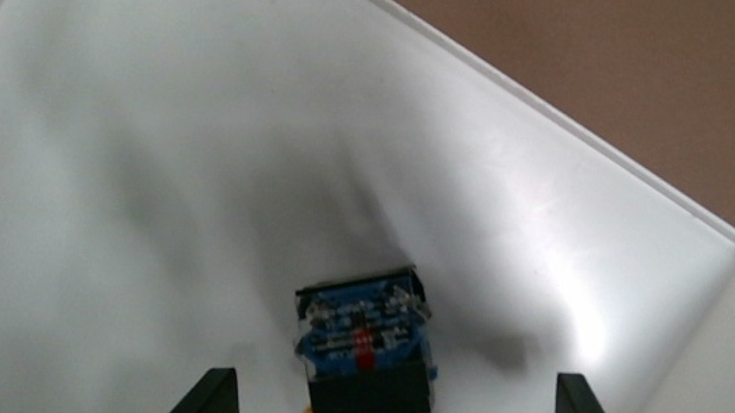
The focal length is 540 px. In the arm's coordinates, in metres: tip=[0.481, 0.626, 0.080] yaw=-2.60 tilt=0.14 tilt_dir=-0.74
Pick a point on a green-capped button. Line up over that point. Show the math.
Green-capped button: pixel (371, 391)
Spot straight below the gripper: (401, 385)
Error right in the image ≈ -0.005 m
Error up in the image ≈ 0.004 m
Image right, in the arm's axes = (cos(yaw), sin(yaw)) = (cos(-2.60), sin(-2.60)) = (-0.857, -0.516)
Image up, in the arm's axes = (-sin(yaw), cos(yaw)) = (0.516, -0.857)
Move = error right × image right + error up × image up = -0.005 × (-0.857, -0.516) + 0.004 × (0.516, -0.857) = (0.006, -0.001) m
Goal = tip + move = (0.481, 0.626) + (0.006, -0.001) = (0.487, 0.625) m
Distance to move = √(0.006² + (-0.001)²) = 0.006 m
Lined up already (within 0.02 m)? 0.006 < 0.02, so yes
